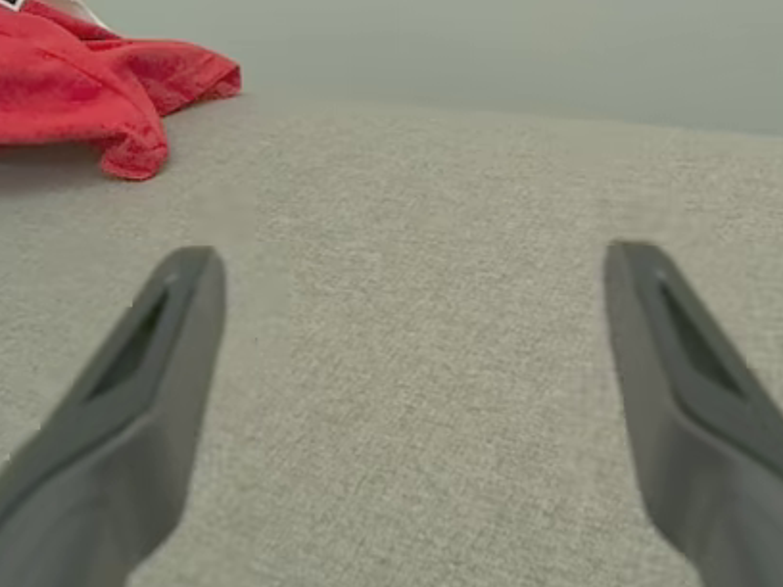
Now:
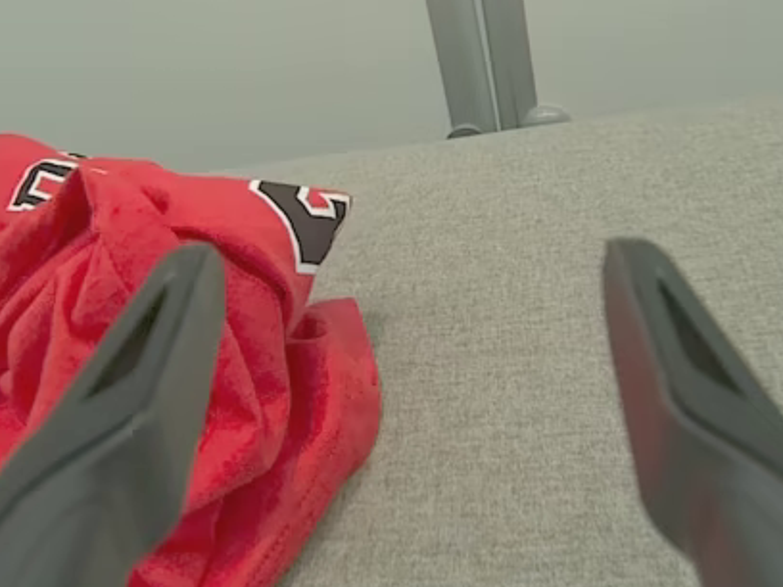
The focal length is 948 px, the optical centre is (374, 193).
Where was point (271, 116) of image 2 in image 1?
[744, 53]
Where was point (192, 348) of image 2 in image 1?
on the gripper
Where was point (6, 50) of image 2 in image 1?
out of view
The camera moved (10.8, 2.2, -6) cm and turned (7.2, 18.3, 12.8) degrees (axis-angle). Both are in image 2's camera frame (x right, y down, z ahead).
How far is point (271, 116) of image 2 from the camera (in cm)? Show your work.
In image 1: (744, 53)
Lens distortion: small
With the camera's turn undone = (744, 53) rotated by (-7.2, -18.3, -12.8) degrees = (400, 138)
Disparity in x = 400 - 271 = 129 px
Pixels from centre = 400 - 374 = 26 px
Depth = (focal length * move right - pixels from centre * move ahead) / disparity = (948 * 10.8 - 26 * (-6)) / 129 = (10238.4 - (-156)) / 129 = 10394.4 / 129 = 80.6 cm
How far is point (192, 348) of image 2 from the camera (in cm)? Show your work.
In image 1: it moves with the camera, so can't triangulate
Depth ~ 9.5 cm
